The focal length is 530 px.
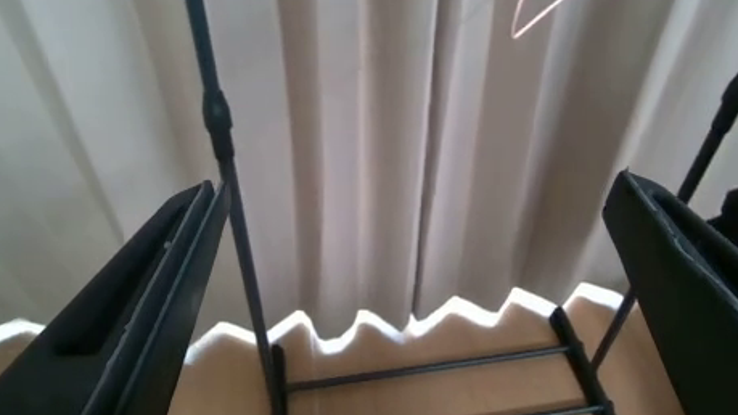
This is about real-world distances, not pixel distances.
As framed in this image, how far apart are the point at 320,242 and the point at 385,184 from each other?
0.191m

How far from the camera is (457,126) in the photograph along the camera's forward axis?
40.02 inches

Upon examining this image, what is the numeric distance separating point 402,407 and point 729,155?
946 millimetres

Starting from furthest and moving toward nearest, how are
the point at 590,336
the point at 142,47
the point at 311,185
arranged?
the point at 590,336, the point at 311,185, the point at 142,47

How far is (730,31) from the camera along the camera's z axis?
97.1 cm

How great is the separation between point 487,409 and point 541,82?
2.452 feet

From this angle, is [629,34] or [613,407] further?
[613,407]

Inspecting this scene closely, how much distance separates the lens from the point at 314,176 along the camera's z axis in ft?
3.435

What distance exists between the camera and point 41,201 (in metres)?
1.034

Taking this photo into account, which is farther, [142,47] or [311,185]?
[311,185]

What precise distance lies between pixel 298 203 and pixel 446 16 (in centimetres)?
47.5

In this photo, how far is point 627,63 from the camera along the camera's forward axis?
975 mm

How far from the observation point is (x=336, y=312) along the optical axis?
1.331 meters

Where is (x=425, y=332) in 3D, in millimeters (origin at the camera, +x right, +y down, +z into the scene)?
(150, 331, 1393)

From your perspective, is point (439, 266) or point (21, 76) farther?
point (439, 266)

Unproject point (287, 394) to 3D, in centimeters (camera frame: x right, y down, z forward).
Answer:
(-19.6, 44.8, 125.2)

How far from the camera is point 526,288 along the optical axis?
1.458m

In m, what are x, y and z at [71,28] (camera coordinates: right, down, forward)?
(-0.454, -0.274, 0.811)

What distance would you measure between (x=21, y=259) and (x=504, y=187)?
3.472 ft

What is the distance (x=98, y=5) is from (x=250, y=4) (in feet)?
0.730

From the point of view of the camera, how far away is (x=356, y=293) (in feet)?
4.418

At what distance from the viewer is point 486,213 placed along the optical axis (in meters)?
1.221

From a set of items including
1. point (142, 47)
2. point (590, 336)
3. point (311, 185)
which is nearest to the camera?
point (142, 47)
